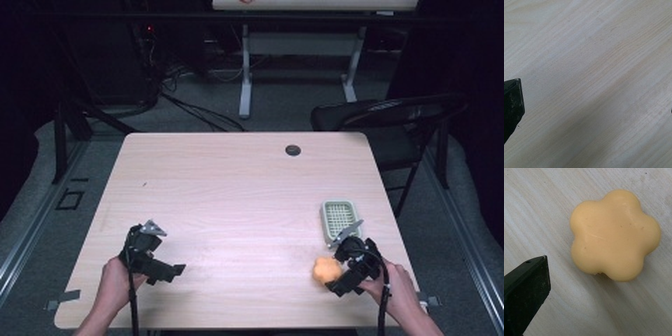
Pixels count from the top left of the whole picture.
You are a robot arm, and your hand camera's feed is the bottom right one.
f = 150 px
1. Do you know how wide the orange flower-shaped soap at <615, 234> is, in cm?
5.7
